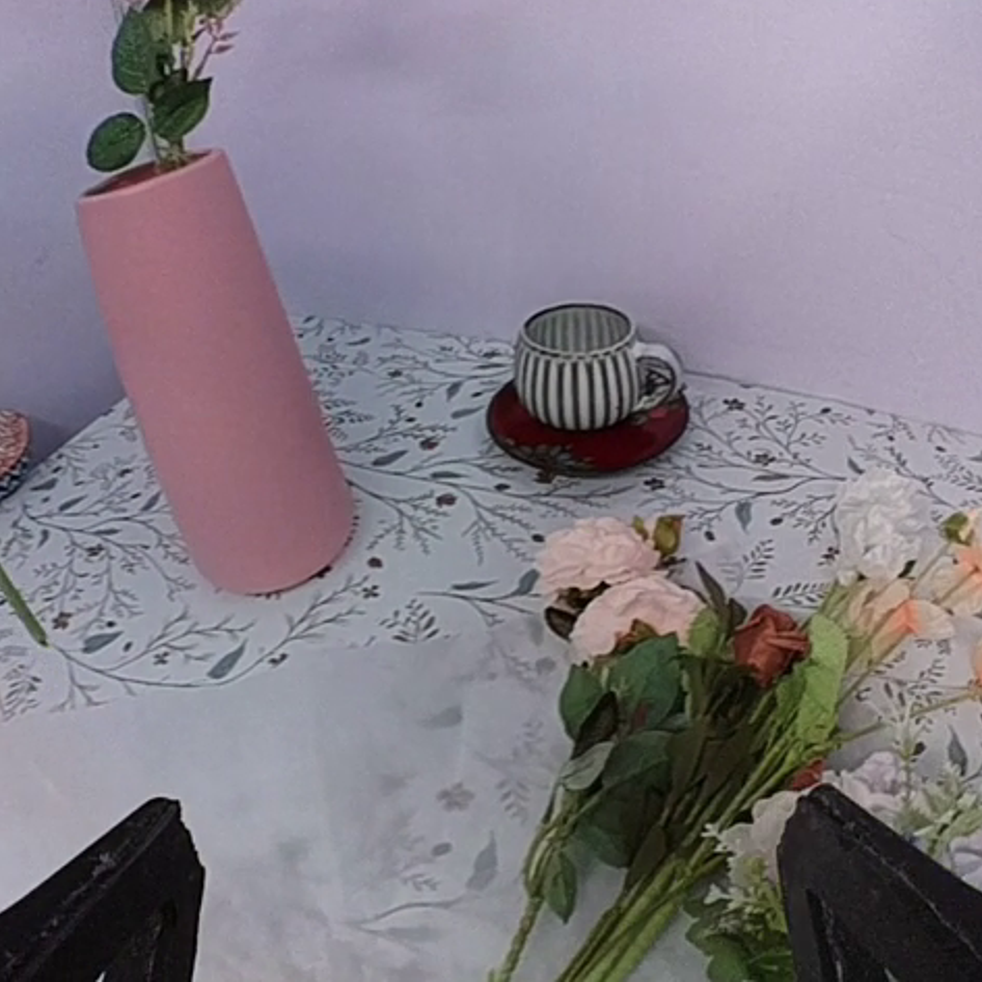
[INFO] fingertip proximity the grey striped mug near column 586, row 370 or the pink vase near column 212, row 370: the pink vase
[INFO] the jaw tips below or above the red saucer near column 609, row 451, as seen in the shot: below
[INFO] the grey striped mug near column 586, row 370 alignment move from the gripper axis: right: 0.08 m, then down: 0.05 m
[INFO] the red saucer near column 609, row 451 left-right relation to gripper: right
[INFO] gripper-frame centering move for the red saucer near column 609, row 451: right: 0.10 m, then down: 0.11 m
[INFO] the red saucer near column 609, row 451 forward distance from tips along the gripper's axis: 0.41 m
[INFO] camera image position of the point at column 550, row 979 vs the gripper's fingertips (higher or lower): lower
